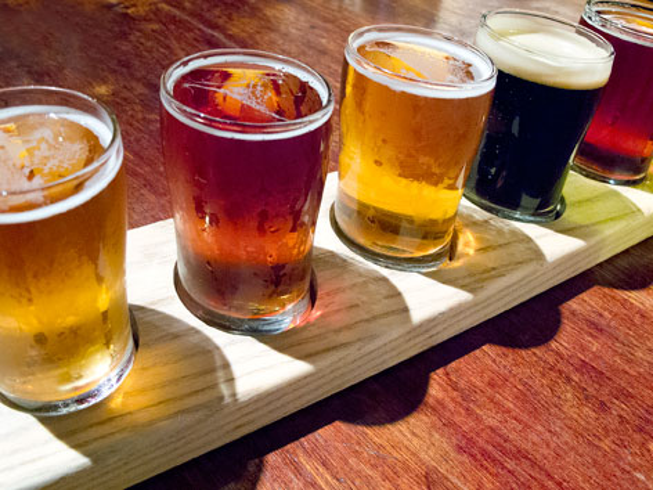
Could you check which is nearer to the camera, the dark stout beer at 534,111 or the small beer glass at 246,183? small beer glass
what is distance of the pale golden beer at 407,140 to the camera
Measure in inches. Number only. 16
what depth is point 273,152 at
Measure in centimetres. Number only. 36
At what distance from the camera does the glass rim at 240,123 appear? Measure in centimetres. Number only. 35
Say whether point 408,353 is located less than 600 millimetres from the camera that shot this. yep
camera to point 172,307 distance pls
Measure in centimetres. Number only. 40
